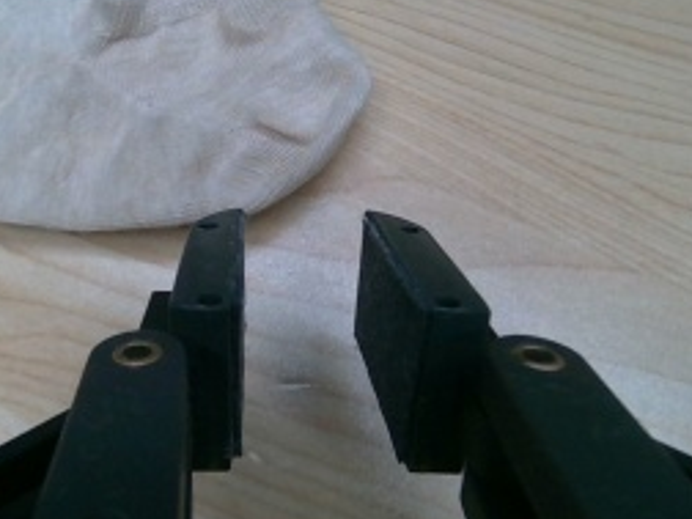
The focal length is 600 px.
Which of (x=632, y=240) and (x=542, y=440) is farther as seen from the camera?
(x=632, y=240)

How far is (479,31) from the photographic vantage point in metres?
0.17

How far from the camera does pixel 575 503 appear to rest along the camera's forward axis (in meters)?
0.05

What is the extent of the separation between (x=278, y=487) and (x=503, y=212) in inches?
3.10

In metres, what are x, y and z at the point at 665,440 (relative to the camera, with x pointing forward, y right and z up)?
(0.128, 0.062, -0.035)

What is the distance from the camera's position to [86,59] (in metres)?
0.14

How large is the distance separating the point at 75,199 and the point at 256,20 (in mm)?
67

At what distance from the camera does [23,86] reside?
139 millimetres

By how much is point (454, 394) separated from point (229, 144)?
0.08 meters

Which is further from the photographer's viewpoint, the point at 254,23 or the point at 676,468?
the point at 254,23

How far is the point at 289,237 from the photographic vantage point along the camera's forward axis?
0.13 metres

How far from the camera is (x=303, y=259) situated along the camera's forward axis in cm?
13.2

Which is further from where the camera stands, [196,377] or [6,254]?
[6,254]

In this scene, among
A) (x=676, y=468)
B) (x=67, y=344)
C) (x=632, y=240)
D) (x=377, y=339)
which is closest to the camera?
(x=676, y=468)

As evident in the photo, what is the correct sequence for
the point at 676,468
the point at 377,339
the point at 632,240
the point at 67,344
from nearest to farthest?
1. the point at 676,468
2. the point at 377,339
3. the point at 67,344
4. the point at 632,240

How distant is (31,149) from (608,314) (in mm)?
135

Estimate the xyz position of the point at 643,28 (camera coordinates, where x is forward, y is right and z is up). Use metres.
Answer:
(0.175, 0.080, 0.063)

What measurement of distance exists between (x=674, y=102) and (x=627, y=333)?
67 millimetres

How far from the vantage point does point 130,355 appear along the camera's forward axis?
68mm

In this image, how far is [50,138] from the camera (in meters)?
0.13

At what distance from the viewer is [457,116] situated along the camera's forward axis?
15.3 cm

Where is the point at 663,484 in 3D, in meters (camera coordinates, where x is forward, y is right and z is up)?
(0.057, 0.027, -0.020)

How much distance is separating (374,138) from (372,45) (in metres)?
0.03
